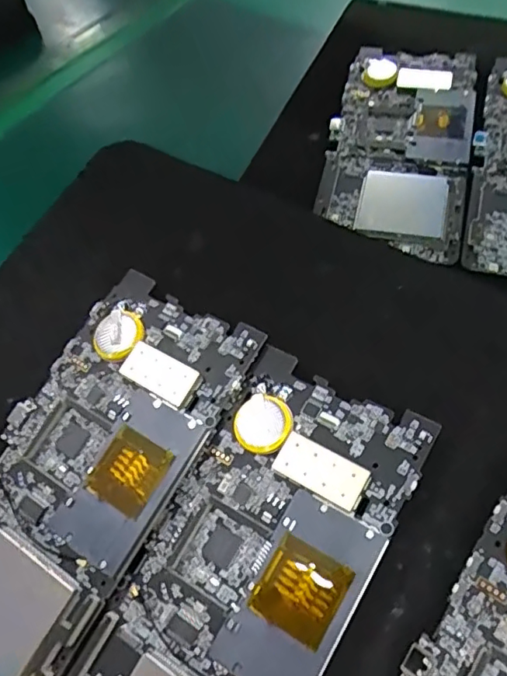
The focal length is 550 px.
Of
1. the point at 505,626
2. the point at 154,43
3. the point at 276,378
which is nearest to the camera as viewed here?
the point at 505,626

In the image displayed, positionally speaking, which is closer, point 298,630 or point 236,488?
point 298,630

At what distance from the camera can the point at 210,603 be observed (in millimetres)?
170

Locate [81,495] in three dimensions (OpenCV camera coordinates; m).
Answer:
(-0.059, 0.054, 0.191)

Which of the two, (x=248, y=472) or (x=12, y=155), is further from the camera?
(x=12, y=155)

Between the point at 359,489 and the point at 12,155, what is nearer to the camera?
the point at 359,489

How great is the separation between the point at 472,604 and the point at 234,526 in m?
0.076

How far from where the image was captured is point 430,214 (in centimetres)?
26.1

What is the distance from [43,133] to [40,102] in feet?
0.061

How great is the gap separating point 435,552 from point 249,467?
0.217 ft

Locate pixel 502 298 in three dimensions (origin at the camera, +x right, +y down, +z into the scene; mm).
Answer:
(97, -15, 211)

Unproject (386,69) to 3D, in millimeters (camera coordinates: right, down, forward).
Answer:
(75, -149, 316)

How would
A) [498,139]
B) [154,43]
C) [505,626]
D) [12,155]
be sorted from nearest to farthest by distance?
[505,626]
[498,139]
[12,155]
[154,43]

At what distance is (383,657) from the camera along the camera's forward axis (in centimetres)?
15.9

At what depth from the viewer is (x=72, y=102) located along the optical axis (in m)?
0.374

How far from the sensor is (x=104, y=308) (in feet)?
0.732

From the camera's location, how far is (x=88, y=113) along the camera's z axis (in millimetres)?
396

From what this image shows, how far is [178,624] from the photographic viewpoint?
0.559ft

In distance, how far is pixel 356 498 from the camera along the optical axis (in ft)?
0.555

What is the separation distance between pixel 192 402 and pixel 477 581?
10.8 centimetres

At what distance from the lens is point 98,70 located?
0.378m

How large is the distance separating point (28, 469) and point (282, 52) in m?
0.457

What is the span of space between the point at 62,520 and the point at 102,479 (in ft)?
0.063
